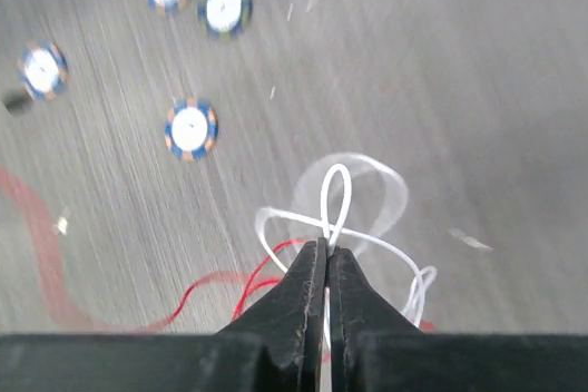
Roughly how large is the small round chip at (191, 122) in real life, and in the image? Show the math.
True span: about 4.3 cm
Endpoints: (191, 98), (191, 159)
Span in pixels = 159 - 98 = 61 px
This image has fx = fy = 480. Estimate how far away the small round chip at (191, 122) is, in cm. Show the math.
Depth = focal length * true span / span in pixels = 480 * 4.3 / 61 = 33.8 cm
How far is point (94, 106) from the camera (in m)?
0.359
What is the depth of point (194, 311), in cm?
33.1
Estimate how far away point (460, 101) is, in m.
0.298
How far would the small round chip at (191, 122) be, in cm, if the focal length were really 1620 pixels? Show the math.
Depth = focal length * true span / span in pixels = 1620 * 4.3 / 61 = 114.2 cm
